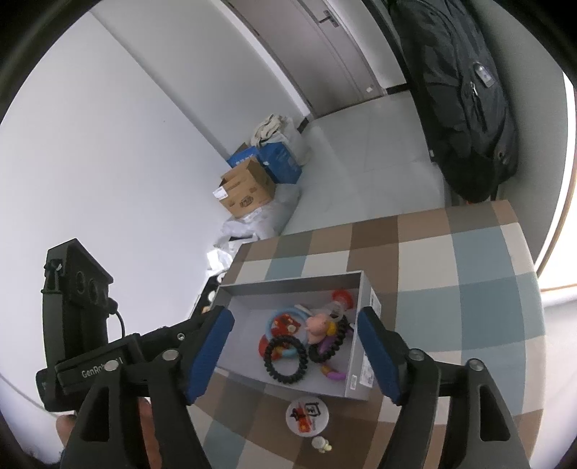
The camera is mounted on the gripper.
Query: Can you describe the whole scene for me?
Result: A black gripper with blue finger pads is over a table with a brown, white and blue-grey checked surface, facing an open box of small colourful items. A small round item with a picture on it lies in front of the box. Behind the table there are a pale floor, a door, a black backpack, and some boxes and bags by the wall.
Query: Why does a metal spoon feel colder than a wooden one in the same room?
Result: Metal conducts heat away from your hand faster than wood does.
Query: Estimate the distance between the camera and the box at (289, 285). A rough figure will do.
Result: 8 in.
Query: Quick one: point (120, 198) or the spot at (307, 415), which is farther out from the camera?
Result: Point (120, 198).
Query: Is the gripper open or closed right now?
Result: The gripper is open, with its two fingers spread apart.
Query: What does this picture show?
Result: A gripper is reaching toward an open white box of small colourful items on a checked tabletop.
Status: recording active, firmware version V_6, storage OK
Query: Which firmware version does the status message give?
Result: V_6
